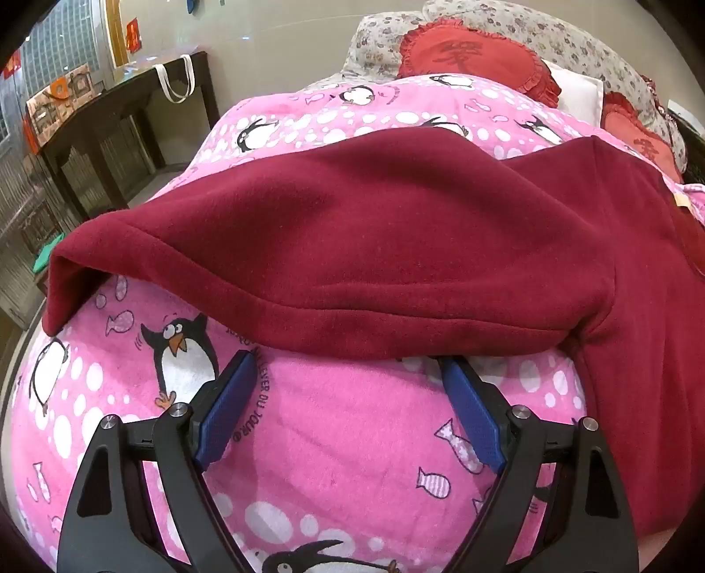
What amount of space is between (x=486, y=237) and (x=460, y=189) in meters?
0.029

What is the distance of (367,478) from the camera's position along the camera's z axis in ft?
0.265

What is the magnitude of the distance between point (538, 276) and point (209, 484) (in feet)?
0.546

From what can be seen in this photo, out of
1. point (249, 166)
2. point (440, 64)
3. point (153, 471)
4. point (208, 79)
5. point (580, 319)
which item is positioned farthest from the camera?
point (208, 79)

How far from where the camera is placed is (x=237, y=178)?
4.94 inches

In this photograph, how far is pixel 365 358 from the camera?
109 millimetres

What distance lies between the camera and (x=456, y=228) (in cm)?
12.1

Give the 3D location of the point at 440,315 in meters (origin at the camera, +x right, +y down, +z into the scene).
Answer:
(0.036, 0.011, 0.101)

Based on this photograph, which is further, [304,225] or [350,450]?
[304,225]

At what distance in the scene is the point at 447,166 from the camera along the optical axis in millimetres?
128

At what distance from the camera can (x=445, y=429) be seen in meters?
0.090

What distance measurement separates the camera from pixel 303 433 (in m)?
0.091

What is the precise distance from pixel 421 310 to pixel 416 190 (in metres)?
0.067

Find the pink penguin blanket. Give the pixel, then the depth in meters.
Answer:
[334,440], 0.090 meters

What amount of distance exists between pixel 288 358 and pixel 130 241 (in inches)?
3.36

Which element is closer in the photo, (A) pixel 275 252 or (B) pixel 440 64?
(A) pixel 275 252

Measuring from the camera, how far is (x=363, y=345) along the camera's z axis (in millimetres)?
108

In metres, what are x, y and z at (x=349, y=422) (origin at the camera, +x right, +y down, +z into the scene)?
(0.000, 0.051, 0.094)
